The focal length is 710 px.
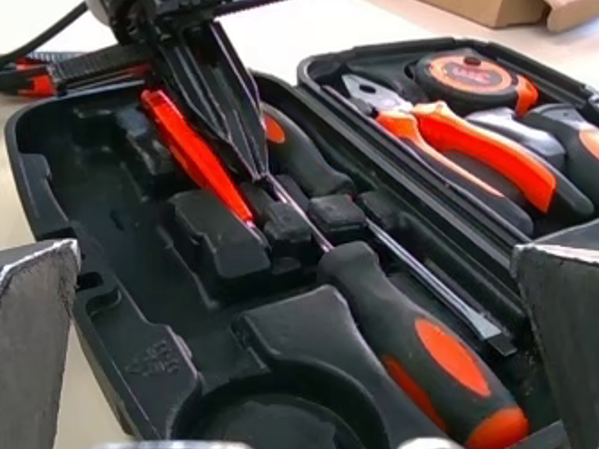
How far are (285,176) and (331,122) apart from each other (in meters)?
0.04

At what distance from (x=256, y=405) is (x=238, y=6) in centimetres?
17.7

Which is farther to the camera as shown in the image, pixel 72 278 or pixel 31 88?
pixel 31 88

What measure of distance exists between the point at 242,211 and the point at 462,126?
0.383ft

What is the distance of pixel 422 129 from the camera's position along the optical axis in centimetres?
32.4

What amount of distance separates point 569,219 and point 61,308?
23.6 cm

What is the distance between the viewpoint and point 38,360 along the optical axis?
0.262 ft

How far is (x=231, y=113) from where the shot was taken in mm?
286

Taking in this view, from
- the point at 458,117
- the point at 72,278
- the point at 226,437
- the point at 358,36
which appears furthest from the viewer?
the point at 358,36

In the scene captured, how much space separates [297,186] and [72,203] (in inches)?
3.48

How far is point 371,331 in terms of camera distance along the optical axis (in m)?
0.21

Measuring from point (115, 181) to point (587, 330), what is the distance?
0.754 ft

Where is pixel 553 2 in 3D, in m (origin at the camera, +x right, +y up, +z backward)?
(0.183, 0.161, -0.527)

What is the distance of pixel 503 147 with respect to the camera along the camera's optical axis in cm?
30.3

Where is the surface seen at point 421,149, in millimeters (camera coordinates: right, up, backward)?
(50, 31, -298)

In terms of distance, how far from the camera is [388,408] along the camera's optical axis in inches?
7.25

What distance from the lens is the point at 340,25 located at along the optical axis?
51.7 cm

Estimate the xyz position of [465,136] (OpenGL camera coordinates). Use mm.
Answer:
(72, 38, -314)

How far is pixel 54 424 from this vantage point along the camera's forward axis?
0.09 m

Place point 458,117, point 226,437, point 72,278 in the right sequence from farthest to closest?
1. point 458,117
2. point 226,437
3. point 72,278

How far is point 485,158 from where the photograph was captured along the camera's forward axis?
30.7cm

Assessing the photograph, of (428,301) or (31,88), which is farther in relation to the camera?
(31,88)
